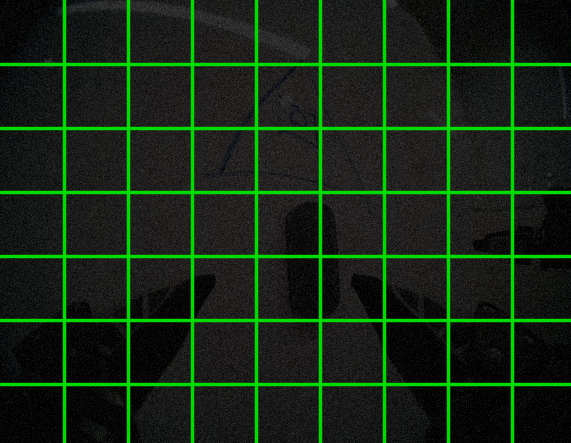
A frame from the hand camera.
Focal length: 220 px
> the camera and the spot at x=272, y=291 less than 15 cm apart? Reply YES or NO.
NO
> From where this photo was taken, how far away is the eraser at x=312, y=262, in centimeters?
22.2
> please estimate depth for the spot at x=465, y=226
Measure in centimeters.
50.2
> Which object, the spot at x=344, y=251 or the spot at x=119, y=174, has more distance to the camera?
spot at x=344, y=251
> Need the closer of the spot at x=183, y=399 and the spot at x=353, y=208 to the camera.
spot at x=183, y=399
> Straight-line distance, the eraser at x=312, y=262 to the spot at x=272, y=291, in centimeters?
5.1
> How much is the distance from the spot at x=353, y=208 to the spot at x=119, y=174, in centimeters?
27.0
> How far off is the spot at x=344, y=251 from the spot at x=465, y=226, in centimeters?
44.7
